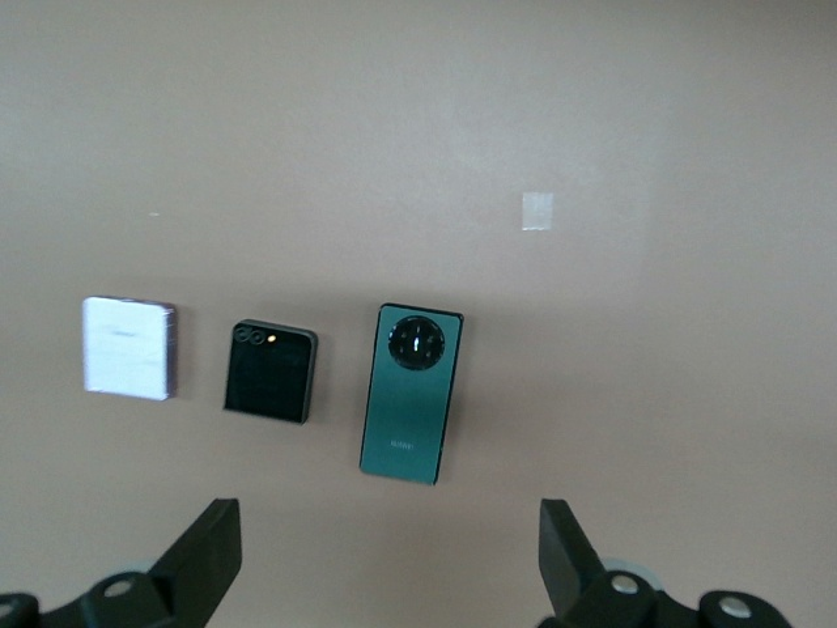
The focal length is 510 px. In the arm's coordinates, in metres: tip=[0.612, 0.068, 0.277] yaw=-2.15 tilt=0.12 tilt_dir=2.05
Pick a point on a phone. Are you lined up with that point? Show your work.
Phone: at (416, 339)
Spot straight below the gripper: (428, 334)
Offset right in the image: about -0.010 m
Offset up in the image: about -0.004 m
Image right, in the arm's axes = (cos(yaw), sin(yaw)) = (cos(-2.15), sin(-2.15)) = (-0.547, -0.837)
Image up, in the arm's axes = (-sin(yaw), cos(yaw)) = (0.837, -0.547)
Move = offset right * image right + offset up * image up = -0.010 * (-0.547, -0.837) + (-0.004) * (0.837, -0.547) = (0.002, 0.011) m
Target = tip + move = (0.612, 0.068) + (0.002, 0.011) = (0.614, 0.079) m
Distance to move = sqrt(0.002^2 + 0.011^2) = 0.011 m
Lined up (within 0.02 m)? 0.011 < 0.02, so yes
